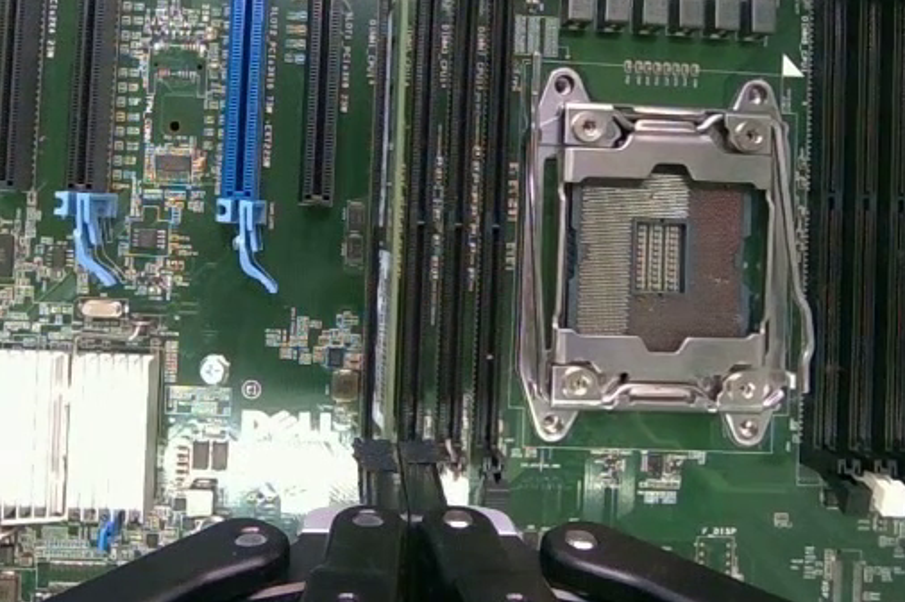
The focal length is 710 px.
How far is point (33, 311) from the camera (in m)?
0.190
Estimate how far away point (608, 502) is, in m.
0.195
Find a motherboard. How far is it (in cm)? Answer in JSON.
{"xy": [296, 111], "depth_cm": 19.5}
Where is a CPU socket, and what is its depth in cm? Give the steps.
Position in the image: (664, 301)
Edges: (663, 409), (672, 107)
Size in the image = √((672 − 663)² + (409 − 107)²) = 302 px
True size ≈ 8.4 cm
Depth = focal length × true size / size in the image = 710 × 8.4 / 302 = 19.7 cm
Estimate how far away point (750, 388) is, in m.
0.193
